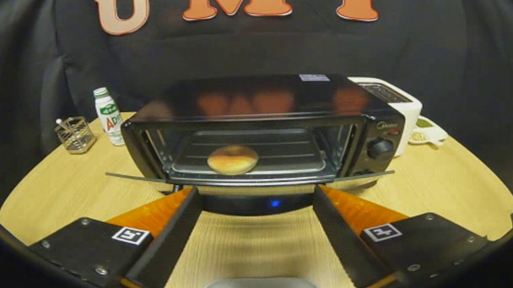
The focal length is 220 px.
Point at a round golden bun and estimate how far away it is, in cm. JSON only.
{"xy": [233, 160], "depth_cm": 31.4}
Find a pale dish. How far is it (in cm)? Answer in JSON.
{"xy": [426, 134], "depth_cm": 47.7}
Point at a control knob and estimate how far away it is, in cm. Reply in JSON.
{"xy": [379, 148], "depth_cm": 24.3}
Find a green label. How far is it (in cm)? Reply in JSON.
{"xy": [108, 117], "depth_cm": 50.5}
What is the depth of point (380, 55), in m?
0.76
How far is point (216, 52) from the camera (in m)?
0.82
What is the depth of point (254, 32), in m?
0.77
